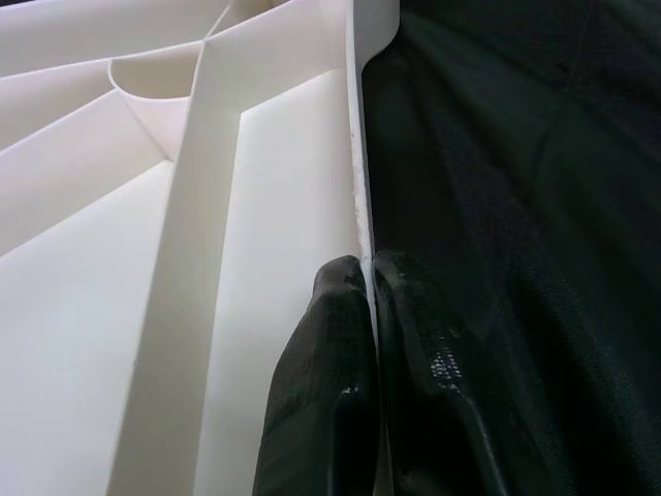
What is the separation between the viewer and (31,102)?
0.626ft

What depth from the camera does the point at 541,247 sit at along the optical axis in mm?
132

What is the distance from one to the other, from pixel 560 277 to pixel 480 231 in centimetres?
2.7

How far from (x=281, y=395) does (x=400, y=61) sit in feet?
0.59

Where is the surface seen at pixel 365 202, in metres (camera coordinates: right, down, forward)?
(0.008, -0.013, 0.119)

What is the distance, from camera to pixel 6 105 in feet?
0.62

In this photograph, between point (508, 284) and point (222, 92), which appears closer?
point (508, 284)

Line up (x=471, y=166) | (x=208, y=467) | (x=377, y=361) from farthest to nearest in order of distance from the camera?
(x=471, y=166) > (x=208, y=467) > (x=377, y=361)

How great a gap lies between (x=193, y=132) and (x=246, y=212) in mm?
37

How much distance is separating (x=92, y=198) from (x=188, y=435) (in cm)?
13.4

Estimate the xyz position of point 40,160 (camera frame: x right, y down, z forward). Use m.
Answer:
(-0.126, -0.038, 0.178)

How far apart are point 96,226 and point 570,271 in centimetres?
19.3

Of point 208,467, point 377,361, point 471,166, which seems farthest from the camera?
point 471,166

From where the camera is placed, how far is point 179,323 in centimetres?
12.7

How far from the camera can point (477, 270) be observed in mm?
132

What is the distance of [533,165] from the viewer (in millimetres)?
150

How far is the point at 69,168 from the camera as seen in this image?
7.30 inches

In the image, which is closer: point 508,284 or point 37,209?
point 508,284

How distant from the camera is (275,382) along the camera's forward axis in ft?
0.23

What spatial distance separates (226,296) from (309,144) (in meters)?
0.08

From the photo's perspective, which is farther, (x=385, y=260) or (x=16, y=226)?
(x=16, y=226)

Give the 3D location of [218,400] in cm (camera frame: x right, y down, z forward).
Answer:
(-3.6, 4.6, 12.7)

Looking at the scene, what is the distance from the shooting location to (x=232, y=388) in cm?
12.9
